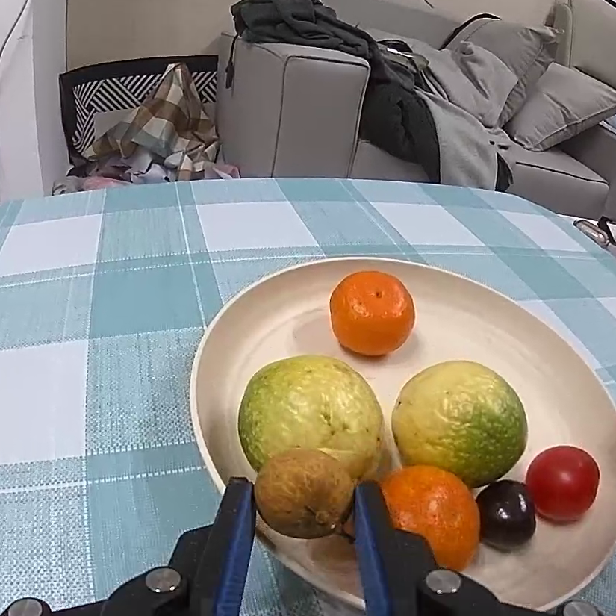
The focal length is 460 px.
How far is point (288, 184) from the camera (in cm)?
38.6
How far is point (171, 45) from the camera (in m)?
1.17
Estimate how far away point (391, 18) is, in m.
1.20
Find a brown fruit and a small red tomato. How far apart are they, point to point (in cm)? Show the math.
Brown fruit: at (305, 493), depth ≈ 11.3 cm
Small red tomato: at (563, 481), depth ≈ 15.4 cm
Offset across the image ≈ 10.0 cm
Depth offset = 15.4 - 11.3 = 4.1 cm
Distance = √(offset across the image² + depth offset²) = √(10.0² + 4.1²) = 10.8 cm
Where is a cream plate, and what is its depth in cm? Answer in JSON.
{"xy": [488, 295], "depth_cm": 24.5}
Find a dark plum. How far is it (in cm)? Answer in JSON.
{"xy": [507, 515], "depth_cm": 14.8}
